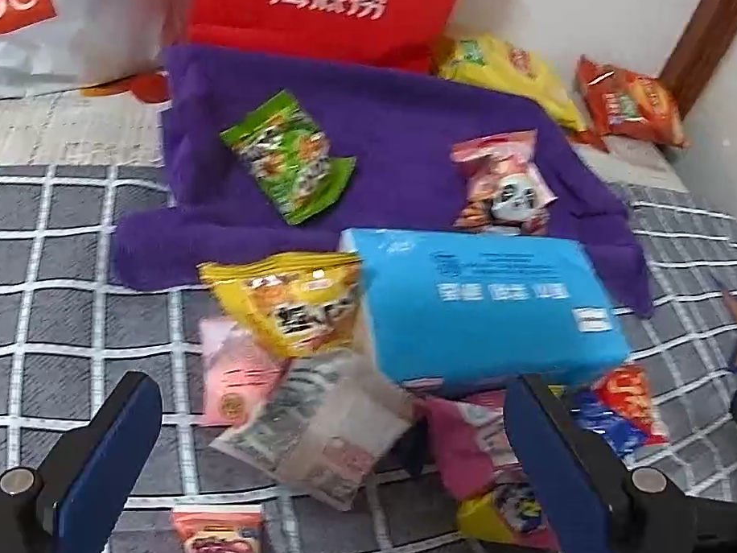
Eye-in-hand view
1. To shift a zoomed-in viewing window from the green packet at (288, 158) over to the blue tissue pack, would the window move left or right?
Right
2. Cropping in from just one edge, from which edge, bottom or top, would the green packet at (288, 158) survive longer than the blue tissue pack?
Bottom
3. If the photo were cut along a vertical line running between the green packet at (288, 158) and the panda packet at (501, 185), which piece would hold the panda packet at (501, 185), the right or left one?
Right
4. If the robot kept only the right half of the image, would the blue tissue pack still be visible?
Yes
